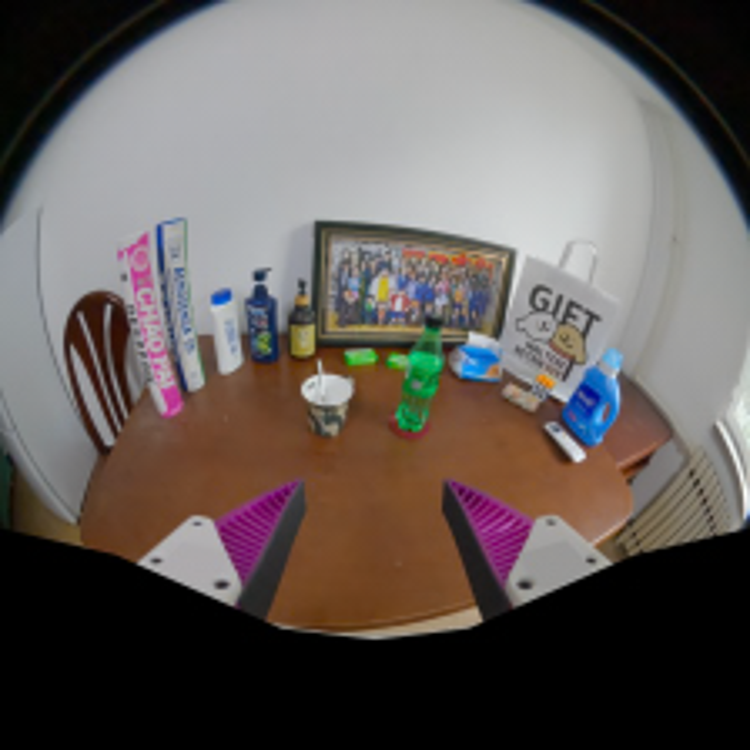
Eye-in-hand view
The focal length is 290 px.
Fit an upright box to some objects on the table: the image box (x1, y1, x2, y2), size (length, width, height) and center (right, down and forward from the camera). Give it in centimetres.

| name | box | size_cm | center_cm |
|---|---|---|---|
| paper cup | [301, 375, 355, 439] | [9.1, 9.1, 9.4] | [-8.9, 6.3, 56.3] |

